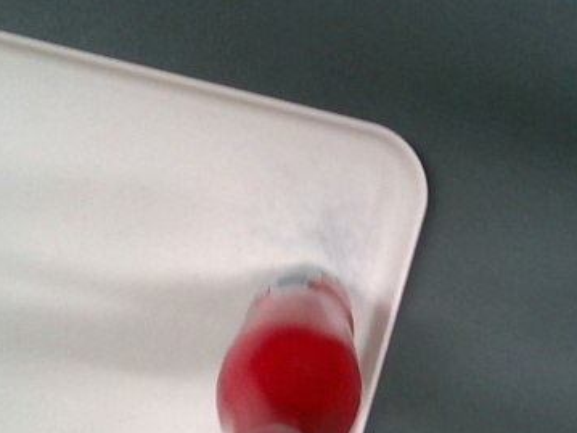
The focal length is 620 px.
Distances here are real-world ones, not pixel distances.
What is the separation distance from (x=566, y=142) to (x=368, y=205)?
10.4cm

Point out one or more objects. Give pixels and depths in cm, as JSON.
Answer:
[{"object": "tray", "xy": [26, 205], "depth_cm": 31.9}, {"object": "bottle", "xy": [285, 396], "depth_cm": 18.6}]

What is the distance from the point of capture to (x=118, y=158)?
0.32 m

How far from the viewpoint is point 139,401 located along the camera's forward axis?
0.33 m

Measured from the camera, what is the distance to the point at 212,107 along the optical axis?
1.021 ft

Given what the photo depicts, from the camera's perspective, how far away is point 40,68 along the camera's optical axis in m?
0.31

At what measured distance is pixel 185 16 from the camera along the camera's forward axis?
1.011 feet

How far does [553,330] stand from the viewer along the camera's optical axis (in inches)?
12.58

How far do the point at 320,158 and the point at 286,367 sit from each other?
142 millimetres

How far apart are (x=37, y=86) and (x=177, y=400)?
0.573 ft

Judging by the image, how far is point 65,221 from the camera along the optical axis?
1.048 ft

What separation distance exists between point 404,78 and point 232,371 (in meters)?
0.17

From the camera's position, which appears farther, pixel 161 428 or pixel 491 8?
pixel 161 428

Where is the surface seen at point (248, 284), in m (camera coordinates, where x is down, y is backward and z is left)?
(0.035, -0.320, 0.021)

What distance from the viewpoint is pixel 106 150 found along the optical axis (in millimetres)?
315

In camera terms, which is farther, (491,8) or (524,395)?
(524,395)

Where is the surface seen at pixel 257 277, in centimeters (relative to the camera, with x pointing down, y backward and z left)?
(3.2, -32.0, 1.6)
